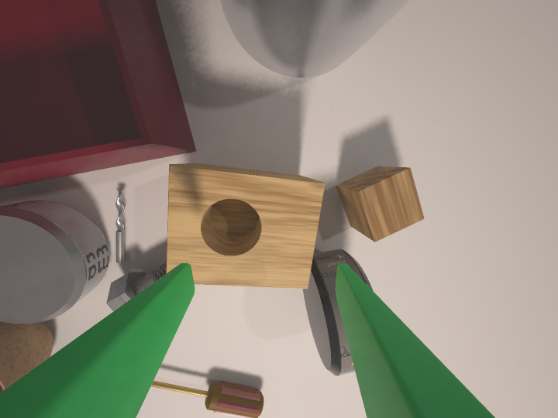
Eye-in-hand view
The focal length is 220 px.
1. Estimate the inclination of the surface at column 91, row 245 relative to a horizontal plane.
About 90°.
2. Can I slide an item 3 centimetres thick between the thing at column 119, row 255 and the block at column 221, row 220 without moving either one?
Yep.
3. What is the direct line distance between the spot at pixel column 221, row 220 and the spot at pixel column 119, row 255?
About 10 centimetres.
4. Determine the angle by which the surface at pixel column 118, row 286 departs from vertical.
About 30°.
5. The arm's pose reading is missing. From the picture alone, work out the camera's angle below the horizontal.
About 76°.
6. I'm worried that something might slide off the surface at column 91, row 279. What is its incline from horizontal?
About 89°.
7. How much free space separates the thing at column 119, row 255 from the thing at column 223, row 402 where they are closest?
About 11 centimetres.
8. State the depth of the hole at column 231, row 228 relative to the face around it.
About 3 centimetres.
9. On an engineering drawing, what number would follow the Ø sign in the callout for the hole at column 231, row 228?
About 3 centimetres.
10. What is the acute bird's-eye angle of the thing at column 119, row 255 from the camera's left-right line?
About 82°.
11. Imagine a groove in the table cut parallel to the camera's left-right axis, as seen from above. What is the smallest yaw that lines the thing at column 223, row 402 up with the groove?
About 23°.
